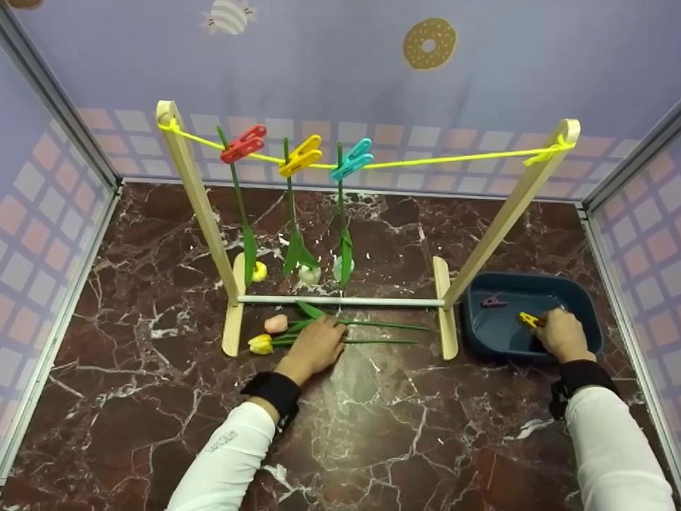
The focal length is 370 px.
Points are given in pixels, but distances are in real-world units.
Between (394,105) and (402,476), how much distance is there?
0.68 meters

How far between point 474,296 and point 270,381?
0.46 metres

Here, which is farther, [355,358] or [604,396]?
[355,358]

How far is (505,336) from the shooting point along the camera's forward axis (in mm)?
747

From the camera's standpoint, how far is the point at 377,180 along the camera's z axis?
3.047 ft

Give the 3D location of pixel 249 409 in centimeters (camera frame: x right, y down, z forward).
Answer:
(-12.2, 20.7, 49.2)

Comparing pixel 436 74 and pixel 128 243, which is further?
pixel 128 243

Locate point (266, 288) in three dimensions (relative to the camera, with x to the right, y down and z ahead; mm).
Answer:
(-157, 69, 780)

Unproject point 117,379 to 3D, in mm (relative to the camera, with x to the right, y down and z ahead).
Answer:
(-407, 227, 664)

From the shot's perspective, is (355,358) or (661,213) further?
(661,213)

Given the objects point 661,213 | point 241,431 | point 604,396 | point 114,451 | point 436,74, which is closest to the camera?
point 241,431

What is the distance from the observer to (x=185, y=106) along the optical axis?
76.0 cm

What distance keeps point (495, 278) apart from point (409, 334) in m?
0.23

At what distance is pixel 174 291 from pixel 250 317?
6.78 inches

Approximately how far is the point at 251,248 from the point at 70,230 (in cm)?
39.4

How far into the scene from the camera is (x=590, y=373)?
0.56 metres

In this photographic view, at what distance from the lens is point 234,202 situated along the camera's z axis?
88.7cm

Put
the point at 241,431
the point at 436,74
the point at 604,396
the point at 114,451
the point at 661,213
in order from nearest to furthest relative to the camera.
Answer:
the point at 241,431
the point at 604,396
the point at 114,451
the point at 436,74
the point at 661,213

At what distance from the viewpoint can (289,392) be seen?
54.0cm

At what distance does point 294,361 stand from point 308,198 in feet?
1.45

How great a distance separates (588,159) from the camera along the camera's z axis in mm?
864

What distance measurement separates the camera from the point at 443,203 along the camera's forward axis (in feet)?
3.01

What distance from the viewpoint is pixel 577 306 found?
2.622ft
